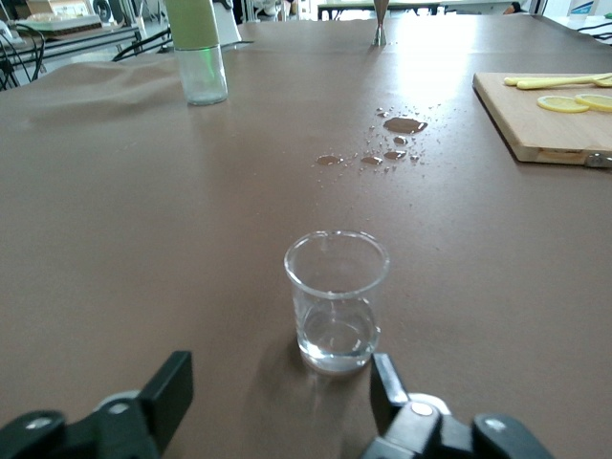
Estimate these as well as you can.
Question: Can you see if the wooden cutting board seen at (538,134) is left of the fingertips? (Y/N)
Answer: N

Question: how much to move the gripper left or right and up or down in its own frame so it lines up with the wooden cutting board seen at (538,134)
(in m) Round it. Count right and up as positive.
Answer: 0.26, 0.14

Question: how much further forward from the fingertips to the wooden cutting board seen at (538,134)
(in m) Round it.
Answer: 0.25

